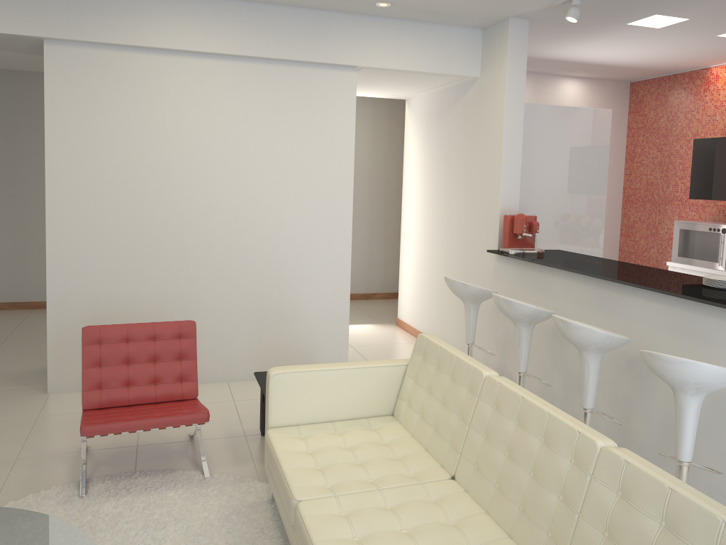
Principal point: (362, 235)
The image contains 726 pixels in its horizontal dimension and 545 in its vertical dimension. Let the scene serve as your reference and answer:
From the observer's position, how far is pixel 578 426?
2243 mm

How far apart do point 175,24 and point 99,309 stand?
2.35 m

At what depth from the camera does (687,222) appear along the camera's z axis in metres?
6.83

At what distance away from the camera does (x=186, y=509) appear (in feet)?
10.9

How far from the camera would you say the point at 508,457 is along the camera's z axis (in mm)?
2529

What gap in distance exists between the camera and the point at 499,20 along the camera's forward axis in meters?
5.43

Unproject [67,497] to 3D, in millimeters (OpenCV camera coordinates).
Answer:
(-1607, 1423, 3416)

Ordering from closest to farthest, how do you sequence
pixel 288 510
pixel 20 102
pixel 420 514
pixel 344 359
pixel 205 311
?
1. pixel 420 514
2. pixel 288 510
3. pixel 205 311
4. pixel 344 359
5. pixel 20 102

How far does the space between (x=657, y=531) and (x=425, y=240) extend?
5.24 m

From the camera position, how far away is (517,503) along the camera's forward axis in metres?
2.40

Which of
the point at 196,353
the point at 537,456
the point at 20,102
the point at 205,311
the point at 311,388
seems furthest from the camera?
the point at 20,102

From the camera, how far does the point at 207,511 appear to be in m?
3.31

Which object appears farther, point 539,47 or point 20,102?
point 20,102

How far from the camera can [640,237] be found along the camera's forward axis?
8.13 meters

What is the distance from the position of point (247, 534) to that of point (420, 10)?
408cm

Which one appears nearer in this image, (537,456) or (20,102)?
(537,456)

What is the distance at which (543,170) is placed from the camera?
5.75m

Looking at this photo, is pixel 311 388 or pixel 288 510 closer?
pixel 288 510

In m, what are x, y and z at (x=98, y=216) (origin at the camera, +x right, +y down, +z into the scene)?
(-2.10, -0.15, 4.99)

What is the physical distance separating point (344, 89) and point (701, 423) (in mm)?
3696

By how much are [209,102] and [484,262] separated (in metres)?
2.77

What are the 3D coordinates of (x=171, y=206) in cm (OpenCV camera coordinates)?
(-157, -24, 515)

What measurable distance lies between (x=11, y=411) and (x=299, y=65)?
3502 millimetres
